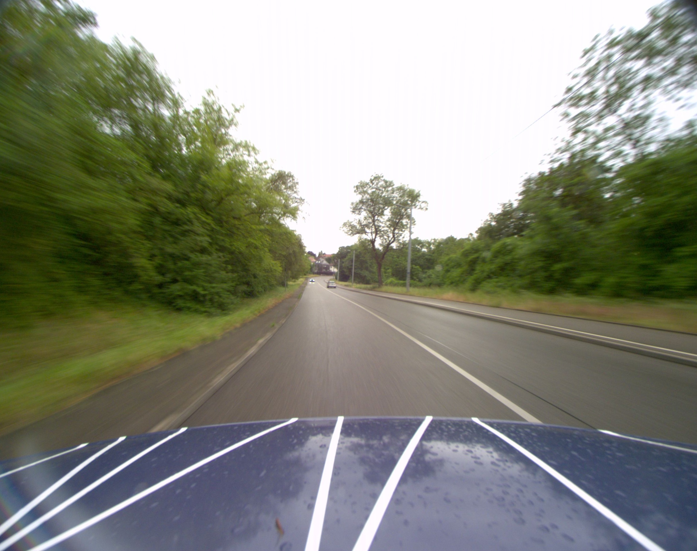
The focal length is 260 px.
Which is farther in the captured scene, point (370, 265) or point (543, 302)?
point (370, 265)

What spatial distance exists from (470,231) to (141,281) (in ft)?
198

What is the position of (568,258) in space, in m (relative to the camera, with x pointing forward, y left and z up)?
(13.23, -10.83, 0.80)

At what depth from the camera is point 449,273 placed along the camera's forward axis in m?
27.6

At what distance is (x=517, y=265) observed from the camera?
17556 millimetres

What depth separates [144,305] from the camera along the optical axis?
9.12 meters

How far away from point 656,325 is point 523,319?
305 centimetres

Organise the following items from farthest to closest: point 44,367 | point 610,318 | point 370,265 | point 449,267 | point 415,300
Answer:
1. point 370,265
2. point 449,267
3. point 415,300
4. point 610,318
5. point 44,367

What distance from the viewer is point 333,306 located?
16.9 meters

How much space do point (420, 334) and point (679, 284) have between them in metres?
8.79

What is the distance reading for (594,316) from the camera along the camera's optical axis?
884 cm

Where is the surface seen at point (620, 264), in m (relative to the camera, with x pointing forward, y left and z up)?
(11.91, -12.00, 0.48)

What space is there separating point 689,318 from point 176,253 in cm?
1542

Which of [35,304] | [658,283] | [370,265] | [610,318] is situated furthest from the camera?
[370,265]

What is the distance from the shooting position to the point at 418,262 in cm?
7530

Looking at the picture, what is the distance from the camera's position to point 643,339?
637 cm

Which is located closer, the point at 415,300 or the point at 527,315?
the point at 527,315

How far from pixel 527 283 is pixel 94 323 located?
687 inches

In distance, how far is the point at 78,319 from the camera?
6.36 meters

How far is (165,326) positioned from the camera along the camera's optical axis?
802cm

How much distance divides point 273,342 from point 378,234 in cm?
3403

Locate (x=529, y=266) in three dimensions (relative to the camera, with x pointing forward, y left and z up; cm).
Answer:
(1444, -978, 45)

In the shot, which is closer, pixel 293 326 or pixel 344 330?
pixel 344 330
